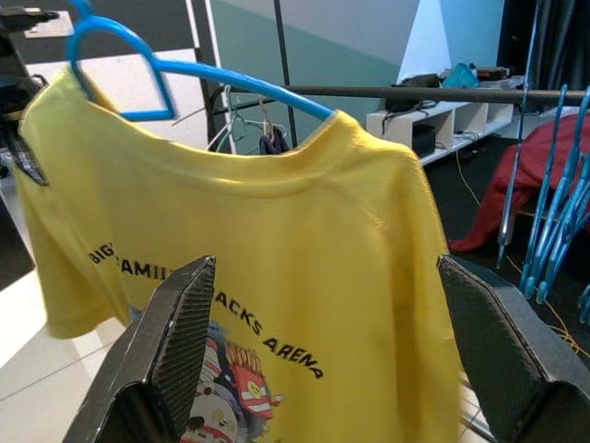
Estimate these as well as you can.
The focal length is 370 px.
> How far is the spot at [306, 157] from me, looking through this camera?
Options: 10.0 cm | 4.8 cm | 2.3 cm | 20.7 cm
20.7 cm
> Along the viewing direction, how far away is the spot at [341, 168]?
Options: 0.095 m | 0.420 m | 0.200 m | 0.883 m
0.200 m
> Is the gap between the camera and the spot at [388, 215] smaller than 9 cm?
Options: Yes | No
No
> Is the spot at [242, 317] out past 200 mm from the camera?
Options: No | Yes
Yes
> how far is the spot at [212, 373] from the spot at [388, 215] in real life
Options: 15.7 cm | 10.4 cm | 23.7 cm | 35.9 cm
23.7 cm
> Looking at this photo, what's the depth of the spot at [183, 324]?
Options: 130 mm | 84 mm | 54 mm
84 mm
